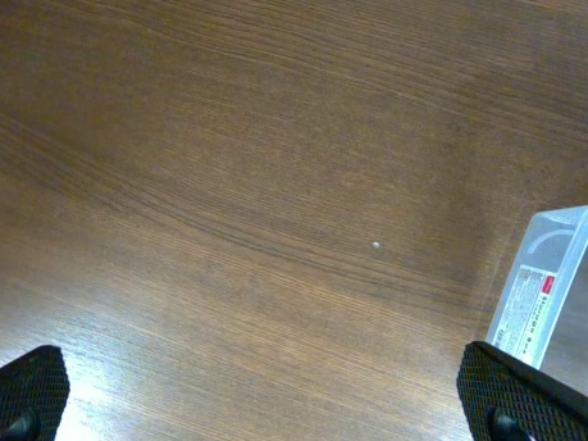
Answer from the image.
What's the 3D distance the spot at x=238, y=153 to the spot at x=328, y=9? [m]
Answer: 0.150 m
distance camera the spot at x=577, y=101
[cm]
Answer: 35.6 cm
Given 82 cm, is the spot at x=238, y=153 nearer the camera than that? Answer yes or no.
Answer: yes
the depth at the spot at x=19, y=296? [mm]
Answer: 397 mm
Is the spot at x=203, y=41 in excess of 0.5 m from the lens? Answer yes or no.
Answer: no
